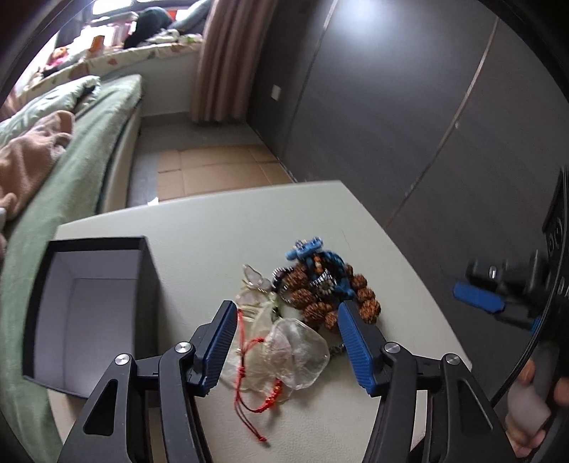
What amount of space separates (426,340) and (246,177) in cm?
104.2

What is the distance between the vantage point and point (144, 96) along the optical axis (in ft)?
3.32

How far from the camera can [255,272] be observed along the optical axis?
0.20 m

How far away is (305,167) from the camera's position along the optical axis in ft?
3.34

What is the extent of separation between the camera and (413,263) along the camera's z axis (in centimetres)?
60.9

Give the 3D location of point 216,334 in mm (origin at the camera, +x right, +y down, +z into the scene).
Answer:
(-30, 37, 85)

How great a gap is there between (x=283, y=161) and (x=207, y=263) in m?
1.10

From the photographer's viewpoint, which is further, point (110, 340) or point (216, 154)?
point (216, 154)

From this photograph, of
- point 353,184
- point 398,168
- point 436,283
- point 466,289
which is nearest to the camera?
point 466,289

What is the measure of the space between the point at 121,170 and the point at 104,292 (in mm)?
684

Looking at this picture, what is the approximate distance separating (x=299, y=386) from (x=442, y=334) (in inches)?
7.67

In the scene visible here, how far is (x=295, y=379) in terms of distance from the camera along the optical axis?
0.482 feet

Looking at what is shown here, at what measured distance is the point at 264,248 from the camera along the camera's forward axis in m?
0.23

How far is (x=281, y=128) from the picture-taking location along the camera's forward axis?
1.12m

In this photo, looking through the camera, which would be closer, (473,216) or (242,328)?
(242,328)

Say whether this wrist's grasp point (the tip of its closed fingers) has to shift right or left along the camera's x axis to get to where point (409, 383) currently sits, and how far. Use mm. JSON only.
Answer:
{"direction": "right", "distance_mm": 39}

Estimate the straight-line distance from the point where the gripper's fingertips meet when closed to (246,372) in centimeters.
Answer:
7.1

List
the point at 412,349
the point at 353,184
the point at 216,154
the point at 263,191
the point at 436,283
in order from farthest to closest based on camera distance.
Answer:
the point at 216,154, the point at 353,184, the point at 436,283, the point at 263,191, the point at 412,349

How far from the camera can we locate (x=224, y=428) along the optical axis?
11.5 centimetres

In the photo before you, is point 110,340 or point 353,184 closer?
point 110,340

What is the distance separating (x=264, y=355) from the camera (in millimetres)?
148

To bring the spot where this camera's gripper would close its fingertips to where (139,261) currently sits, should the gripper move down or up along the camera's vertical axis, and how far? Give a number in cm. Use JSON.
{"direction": "up", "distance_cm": 2.6}

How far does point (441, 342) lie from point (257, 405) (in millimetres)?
220

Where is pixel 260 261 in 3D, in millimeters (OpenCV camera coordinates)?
(-26, 14, 220)

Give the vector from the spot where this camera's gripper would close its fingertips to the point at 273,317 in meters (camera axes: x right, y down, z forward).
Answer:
(-0.011, 0.026, 0.052)

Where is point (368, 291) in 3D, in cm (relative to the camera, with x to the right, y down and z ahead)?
(8.2, 4.4, 20.5)
